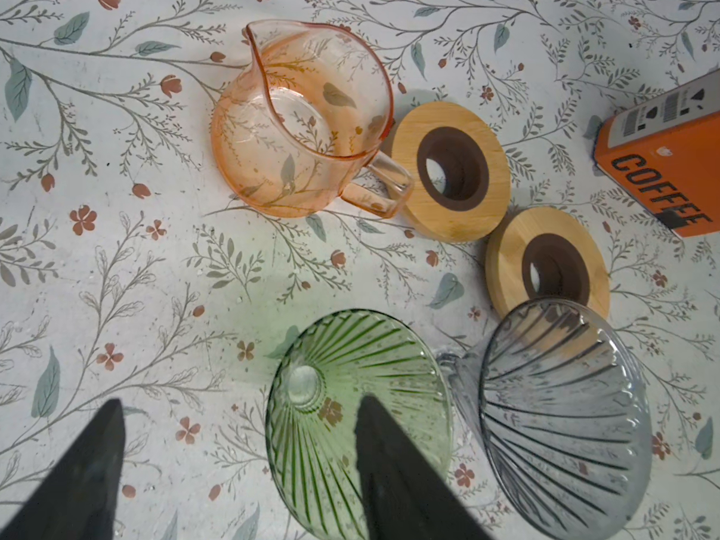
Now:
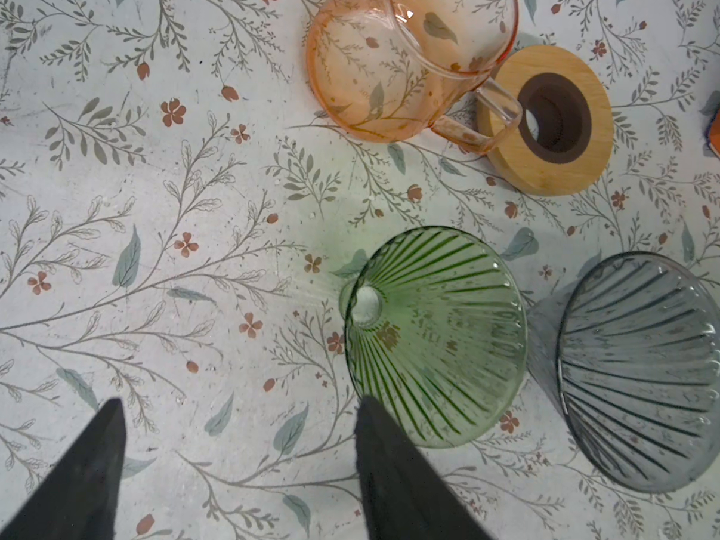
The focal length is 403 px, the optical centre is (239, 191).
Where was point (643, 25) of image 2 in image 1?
[521, 67]
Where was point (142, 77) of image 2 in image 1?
[48, 189]
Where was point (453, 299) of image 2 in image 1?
[381, 371]
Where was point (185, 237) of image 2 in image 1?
[108, 348]
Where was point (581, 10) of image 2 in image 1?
[465, 61]
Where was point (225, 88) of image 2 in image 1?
[135, 186]
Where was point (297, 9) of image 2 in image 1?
[200, 98]
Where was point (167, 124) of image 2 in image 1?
[78, 232]
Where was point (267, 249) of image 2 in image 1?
[197, 344]
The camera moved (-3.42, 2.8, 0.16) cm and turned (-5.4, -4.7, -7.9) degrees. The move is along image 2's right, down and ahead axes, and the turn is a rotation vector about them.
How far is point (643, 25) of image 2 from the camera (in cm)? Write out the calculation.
Match in image 1: (521, 67)
Lens distortion: small, but non-square pixels can throw off triangulation
Depth ≈ 33.4 cm
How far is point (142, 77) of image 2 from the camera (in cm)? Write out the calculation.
Match in image 1: (48, 189)
Lens distortion: small, but non-square pixels can throw off triangulation
Depth ≈ 25.8 cm
